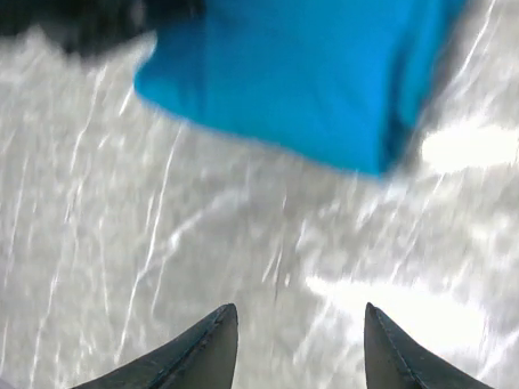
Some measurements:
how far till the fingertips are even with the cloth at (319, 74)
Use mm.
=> 174
